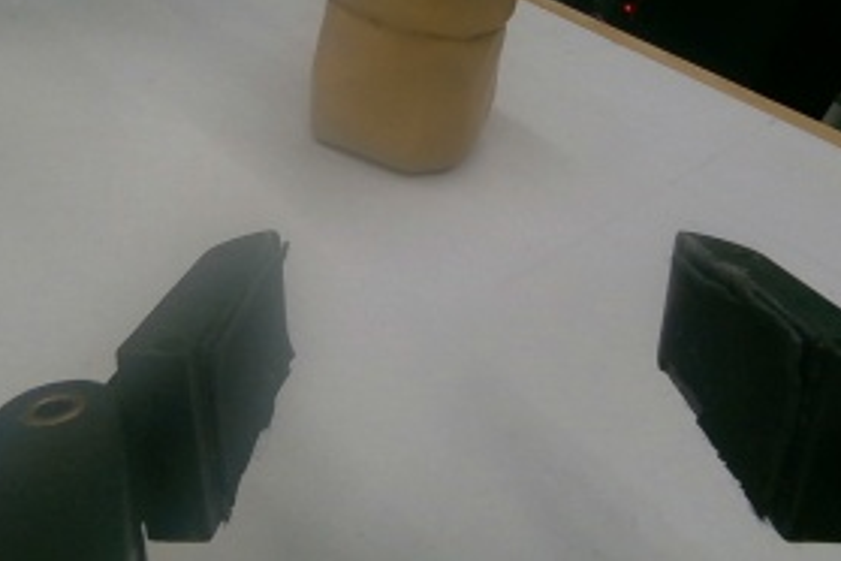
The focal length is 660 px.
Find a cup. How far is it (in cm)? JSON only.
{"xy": [414, 40], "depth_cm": 22.3}
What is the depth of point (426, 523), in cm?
14.6
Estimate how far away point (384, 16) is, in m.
0.221
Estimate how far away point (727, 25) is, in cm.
156.8
